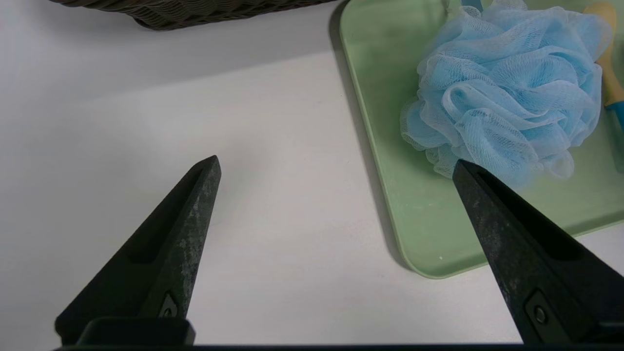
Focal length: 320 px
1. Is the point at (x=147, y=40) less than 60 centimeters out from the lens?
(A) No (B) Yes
(B) Yes
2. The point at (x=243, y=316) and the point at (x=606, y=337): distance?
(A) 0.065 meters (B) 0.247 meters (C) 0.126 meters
(B) 0.247 meters
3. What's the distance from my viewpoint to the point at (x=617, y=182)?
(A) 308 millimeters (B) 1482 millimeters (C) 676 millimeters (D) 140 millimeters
(A) 308 millimeters
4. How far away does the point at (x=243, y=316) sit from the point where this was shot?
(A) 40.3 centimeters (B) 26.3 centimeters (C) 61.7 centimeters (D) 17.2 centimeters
(B) 26.3 centimeters
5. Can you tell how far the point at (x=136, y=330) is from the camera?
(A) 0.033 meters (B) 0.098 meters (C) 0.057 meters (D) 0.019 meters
(C) 0.057 meters
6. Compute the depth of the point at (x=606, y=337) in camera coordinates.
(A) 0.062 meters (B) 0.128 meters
(A) 0.062 meters
